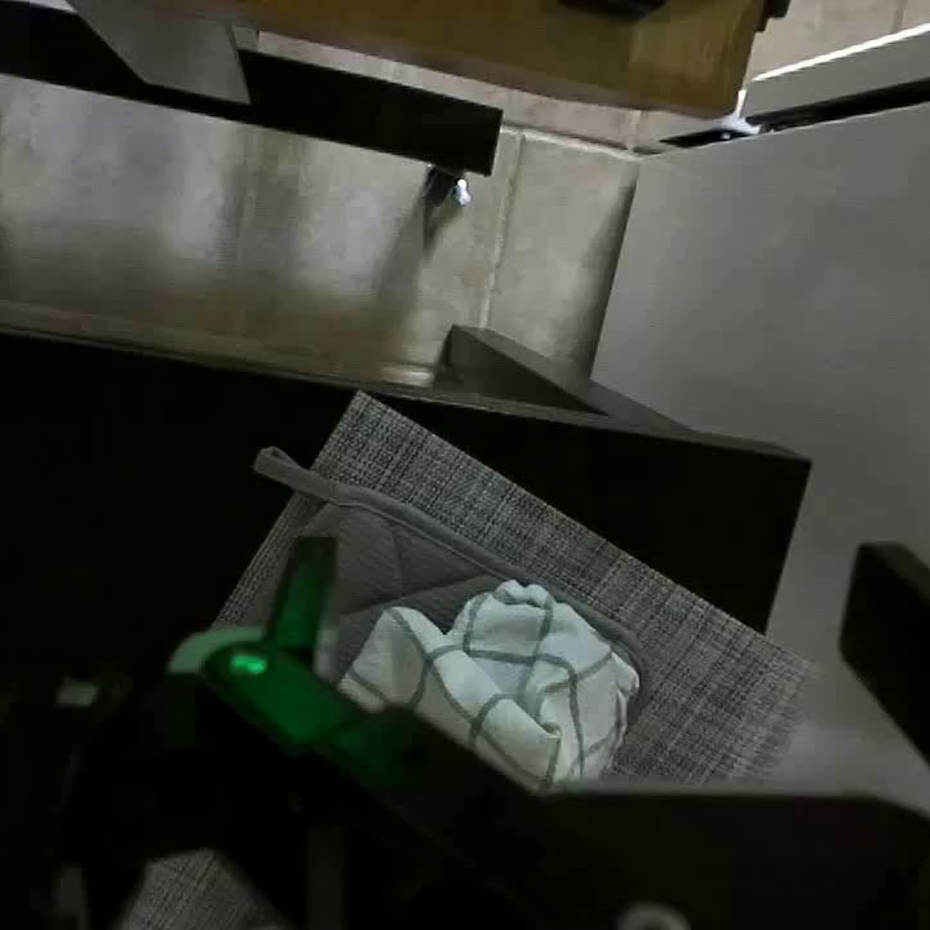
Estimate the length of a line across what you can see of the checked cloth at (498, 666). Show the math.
True span ≈ 13.1 cm
Opposite edges: (383, 611), (627, 729)
Apparent span = √((627 - 383)² + (729 - 611)²) = 271 px
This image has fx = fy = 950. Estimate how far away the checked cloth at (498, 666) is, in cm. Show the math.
Depth = focal length × true span / apparent span = 950 × 13.1 / 271 = 45.9 cm
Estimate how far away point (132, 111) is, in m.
1.087
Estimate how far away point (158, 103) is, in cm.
102.8
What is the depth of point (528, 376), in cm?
84.4
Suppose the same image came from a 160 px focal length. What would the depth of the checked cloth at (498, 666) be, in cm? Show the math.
Depth = focal length × true span / apparent span = 160 × 13.1 / 271 = 7.7 cm
